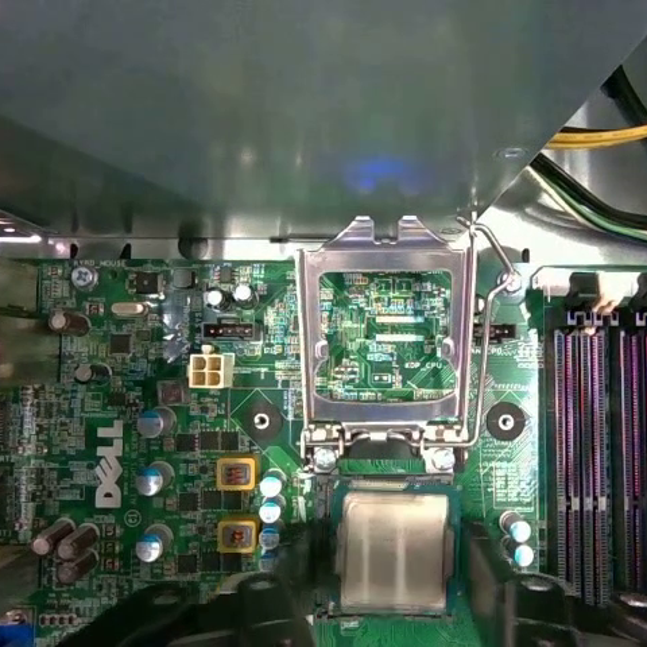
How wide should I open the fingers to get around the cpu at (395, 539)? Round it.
3 cm
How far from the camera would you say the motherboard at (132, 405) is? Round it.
16 cm
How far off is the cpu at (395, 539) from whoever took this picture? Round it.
15 cm
